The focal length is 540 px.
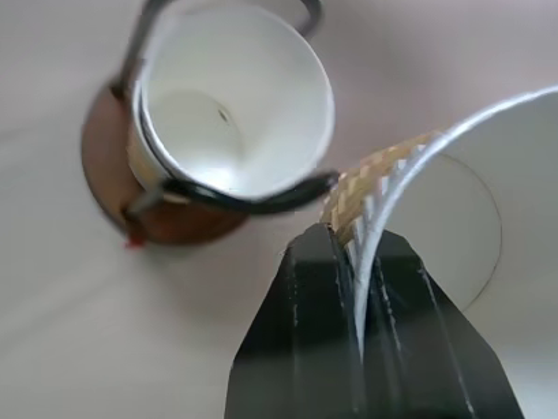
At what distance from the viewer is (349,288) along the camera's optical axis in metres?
0.071

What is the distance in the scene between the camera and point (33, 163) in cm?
26.8

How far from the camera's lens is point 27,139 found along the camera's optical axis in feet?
0.880

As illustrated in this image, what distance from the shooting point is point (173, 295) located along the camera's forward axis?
28.8cm

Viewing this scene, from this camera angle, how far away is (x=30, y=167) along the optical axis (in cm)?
26.8

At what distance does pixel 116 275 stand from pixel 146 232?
2.6 centimetres

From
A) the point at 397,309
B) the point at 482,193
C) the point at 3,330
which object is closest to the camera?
the point at 397,309

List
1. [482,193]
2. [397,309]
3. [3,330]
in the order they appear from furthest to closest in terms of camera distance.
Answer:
[3,330] → [482,193] → [397,309]

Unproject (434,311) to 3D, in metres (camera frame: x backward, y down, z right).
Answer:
(-0.067, 0.013, 0.019)

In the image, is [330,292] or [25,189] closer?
[330,292]

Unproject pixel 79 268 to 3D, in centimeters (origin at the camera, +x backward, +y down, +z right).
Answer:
(-27.2, 2.9, -10.0)

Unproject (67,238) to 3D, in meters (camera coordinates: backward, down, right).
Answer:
(-0.271, 0.014, -0.106)

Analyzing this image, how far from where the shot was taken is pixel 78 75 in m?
0.280

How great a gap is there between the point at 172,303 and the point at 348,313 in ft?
0.764

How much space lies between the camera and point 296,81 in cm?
23.0

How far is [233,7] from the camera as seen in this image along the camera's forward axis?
0.678ft

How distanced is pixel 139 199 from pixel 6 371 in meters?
0.102

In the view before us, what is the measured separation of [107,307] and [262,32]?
0.157m

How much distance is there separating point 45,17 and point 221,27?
11.6 centimetres

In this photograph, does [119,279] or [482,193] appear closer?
[482,193]

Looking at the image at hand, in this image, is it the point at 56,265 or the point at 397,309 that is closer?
the point at 397,309

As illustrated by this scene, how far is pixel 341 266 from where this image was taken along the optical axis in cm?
7.4

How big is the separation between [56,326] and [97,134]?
0.322 ft
